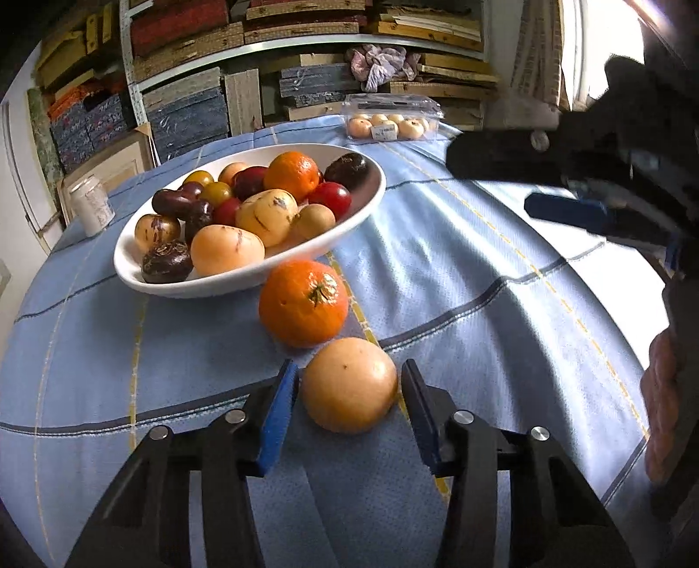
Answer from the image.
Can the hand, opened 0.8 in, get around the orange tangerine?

No.

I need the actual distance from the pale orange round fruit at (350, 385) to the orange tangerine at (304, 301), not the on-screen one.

Straight line: 1.7 in.

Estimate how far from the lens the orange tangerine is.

It's about 4.7 in away.

